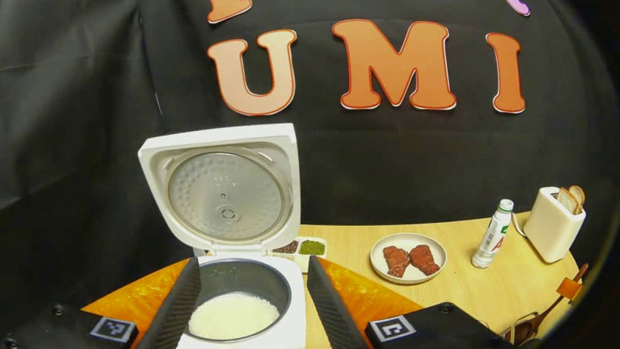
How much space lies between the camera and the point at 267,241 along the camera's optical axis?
0.405 m

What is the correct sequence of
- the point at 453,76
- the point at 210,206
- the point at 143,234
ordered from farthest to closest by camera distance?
the point at 143,234 → the point at 453,76 → the point at 210,206

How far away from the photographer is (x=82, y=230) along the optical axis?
1.639 ft

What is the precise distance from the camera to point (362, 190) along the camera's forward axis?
0.771m

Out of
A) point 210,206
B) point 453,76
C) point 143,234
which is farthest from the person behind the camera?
point 143,234

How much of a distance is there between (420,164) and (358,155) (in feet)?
0.627

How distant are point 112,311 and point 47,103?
0.726 m

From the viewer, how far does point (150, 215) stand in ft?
2.722

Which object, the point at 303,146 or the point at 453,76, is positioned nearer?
the point at 453,76

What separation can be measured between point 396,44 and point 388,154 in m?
0.361

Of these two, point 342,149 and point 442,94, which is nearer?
point 442,94

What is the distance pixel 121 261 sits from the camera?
0.649 m

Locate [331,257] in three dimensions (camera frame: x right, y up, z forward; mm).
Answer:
(65, -246, 625)

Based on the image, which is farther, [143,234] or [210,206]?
[143,234]

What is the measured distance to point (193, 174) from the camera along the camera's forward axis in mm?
333

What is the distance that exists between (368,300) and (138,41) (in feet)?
3.905

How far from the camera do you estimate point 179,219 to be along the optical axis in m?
0.379

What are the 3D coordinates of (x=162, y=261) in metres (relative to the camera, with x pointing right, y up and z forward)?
(-0.616, -0.449, 0.885)

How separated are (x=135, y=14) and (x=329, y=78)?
0.948m

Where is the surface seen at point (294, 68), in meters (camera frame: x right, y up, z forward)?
(-0.035, 0.364, 0.698)

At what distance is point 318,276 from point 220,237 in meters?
0.326

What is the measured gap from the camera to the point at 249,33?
686mm

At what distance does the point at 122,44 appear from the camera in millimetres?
636
